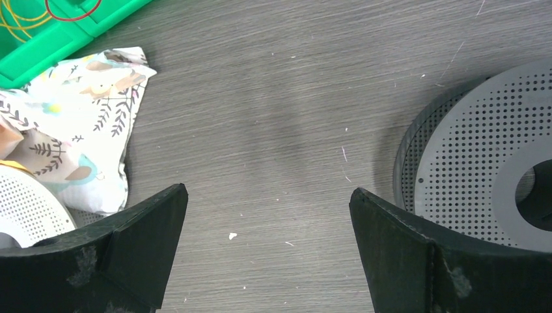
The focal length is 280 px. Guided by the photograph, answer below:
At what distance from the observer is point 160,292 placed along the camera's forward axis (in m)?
0.118

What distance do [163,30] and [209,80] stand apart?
76 millimetres

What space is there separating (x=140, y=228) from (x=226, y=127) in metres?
0.215

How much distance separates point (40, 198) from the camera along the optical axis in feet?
0.907

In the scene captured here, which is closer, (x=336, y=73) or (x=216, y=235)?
(x=336, y=73)

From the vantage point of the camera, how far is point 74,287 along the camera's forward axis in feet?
0.218

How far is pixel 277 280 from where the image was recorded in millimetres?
318

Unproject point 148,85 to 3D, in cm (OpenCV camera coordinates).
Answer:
(-13.9, -8.3, 31.5)

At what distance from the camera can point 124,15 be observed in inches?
11.00

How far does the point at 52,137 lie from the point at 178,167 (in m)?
0.150

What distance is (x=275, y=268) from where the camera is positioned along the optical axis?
1.039 ft

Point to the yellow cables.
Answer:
[15, 19]

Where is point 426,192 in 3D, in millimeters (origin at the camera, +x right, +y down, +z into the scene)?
(119, 25, 218)

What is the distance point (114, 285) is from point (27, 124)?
13.01 inches

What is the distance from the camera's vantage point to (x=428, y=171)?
0.707ft

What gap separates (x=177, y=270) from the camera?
1.108ft

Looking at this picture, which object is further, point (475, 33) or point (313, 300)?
point (313, 300)

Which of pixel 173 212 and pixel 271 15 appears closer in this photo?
pixel 173 212
